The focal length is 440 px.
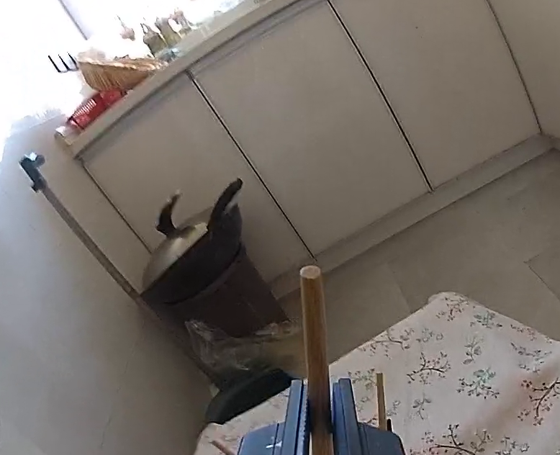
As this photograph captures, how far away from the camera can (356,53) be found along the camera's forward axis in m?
1.08

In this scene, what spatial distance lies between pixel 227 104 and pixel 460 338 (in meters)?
0.86

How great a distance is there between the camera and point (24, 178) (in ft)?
2.96

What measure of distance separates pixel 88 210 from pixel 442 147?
98.4 centimetres

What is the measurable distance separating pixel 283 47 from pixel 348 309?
2.321 feet

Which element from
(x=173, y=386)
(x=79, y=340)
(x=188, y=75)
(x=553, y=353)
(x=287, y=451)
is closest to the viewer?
(x=287, y=451)

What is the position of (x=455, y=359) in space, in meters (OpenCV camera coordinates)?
(0.205, 0.152, 0.475)

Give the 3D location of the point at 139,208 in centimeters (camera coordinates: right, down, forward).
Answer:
(-40.5, -6.2, 123.5)

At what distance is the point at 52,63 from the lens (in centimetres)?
130.5

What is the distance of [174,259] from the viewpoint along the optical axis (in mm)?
955

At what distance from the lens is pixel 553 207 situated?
0.99m

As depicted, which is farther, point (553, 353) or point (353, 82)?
point (353, 82)

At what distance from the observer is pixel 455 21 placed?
1041mm

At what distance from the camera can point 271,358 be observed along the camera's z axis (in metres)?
1.02

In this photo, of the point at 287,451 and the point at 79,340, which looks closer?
the point at 287,451

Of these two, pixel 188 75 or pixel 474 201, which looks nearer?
pixel 188 75

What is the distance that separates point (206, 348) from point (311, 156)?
57.1 cm

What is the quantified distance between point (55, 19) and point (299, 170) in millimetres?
1218

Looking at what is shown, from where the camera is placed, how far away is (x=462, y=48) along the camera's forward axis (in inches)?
42.12

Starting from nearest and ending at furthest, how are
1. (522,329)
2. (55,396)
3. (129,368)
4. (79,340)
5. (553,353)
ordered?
(553,353) → (522,329) → (55,396) → (79,340) → (129,368)

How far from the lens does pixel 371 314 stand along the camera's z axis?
108.9cm

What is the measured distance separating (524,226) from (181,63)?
97.2 cm

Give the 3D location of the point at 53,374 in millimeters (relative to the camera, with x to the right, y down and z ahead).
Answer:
(-414, 247, 693)
